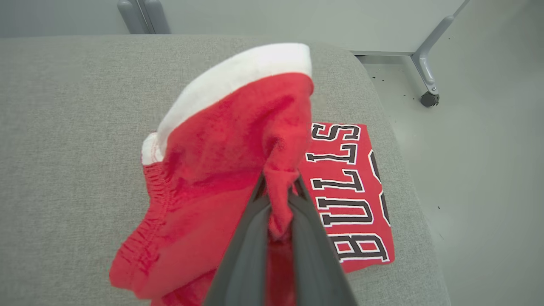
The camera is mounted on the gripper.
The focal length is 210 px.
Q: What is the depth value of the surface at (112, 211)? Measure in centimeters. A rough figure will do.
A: 19 cm
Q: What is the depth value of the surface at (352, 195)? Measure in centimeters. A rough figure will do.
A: 21 cm
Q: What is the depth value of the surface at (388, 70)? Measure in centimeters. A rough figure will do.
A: 87 cm
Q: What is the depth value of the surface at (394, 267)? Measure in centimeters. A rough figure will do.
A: 22 cm
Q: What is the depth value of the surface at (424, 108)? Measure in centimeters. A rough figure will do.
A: 81 cm
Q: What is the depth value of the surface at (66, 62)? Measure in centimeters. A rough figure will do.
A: 25 cm
